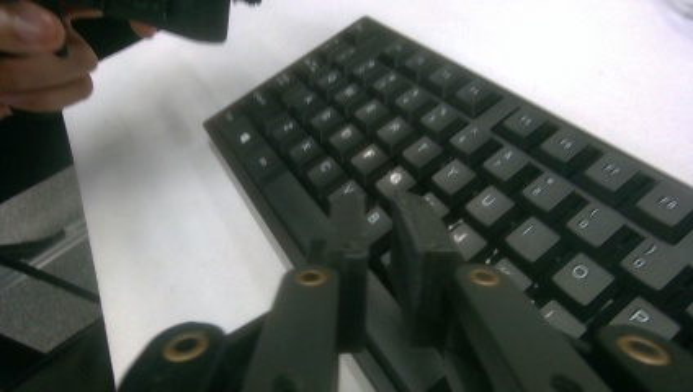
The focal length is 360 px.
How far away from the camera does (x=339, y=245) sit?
75 millimetres

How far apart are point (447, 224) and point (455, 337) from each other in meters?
0.070

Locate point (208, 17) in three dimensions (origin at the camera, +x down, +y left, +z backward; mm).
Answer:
(-70, 54, -138)

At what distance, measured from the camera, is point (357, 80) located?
0.651 ft

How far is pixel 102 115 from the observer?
10.74 inches

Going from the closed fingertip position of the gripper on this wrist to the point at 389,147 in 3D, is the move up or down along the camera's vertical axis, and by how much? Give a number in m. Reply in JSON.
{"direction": "up", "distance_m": 0.029}

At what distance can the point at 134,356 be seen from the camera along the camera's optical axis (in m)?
0.156

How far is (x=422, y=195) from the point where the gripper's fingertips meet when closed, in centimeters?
4.5

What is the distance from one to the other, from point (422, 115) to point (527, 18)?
12.0 cm

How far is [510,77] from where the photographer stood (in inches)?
7.85

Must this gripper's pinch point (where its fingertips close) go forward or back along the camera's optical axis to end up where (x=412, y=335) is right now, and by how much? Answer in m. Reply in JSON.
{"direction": "back", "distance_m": 0.034}

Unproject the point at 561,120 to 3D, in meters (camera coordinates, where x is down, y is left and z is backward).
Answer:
(-0.032, -0.091, -0.150)

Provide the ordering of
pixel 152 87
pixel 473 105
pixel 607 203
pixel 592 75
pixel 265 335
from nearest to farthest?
1. pixel 265 335
2. pixel 607 203
3. pixel 473 105
4. pixel 592 75
5. pixel 152 87

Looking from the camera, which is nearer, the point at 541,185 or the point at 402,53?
the point at 541,185

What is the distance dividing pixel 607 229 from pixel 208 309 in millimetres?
161

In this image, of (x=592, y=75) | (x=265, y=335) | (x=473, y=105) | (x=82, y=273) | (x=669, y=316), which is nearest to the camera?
(x=265, y=335)

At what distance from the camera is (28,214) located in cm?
116.0

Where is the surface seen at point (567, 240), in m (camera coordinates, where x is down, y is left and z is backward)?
(0.016, -0.077, -0.123)

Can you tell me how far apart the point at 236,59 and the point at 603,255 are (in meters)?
0.264

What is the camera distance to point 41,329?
93.0cm

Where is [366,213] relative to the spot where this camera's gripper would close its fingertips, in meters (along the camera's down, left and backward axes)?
(0.001, 0.000, -0.037)

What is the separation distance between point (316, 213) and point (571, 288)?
97 millimetres

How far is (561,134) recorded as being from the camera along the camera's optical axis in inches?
5.62

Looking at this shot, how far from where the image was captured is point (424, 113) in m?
0.172

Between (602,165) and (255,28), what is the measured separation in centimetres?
26.8

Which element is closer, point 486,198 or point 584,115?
point 486,198

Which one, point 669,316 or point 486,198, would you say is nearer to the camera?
point 669,316
